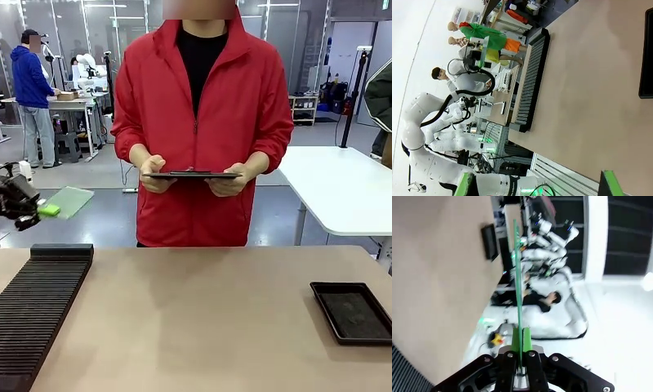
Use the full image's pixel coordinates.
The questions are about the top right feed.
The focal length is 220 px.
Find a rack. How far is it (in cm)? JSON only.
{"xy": [532, 77], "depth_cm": 100.4}
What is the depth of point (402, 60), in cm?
453.6
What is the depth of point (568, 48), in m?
0.772
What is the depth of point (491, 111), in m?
2.802
